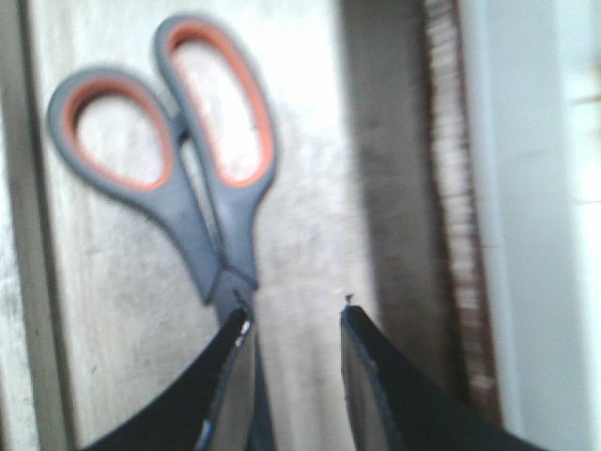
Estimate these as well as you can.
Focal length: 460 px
Quick one: depth of pixel x=195, y=321? Tell me briefly.
=> Maybe 18.4 cm.
Pixel x=503, y=23 is how far from the camera? Tell me briefly.
=> Somewhere near 11.4 cm.
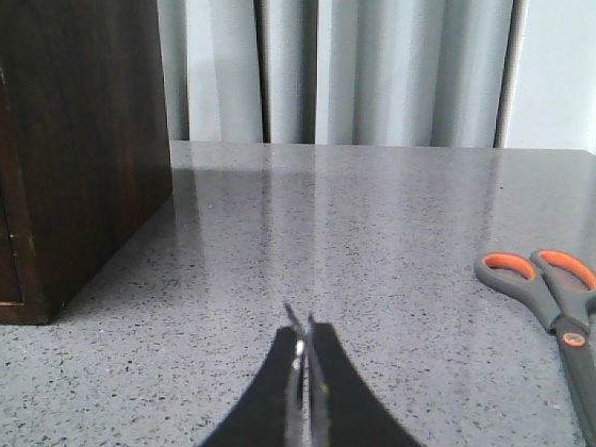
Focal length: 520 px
Quick one: depth of pixel x=92, y=441? Tell me briefly.
=> Maybe 22.8 cm.
Pixel x=222, y=4 is how far from the camera? Tell me briefly.
=> Somewhere near 68.6 cm.
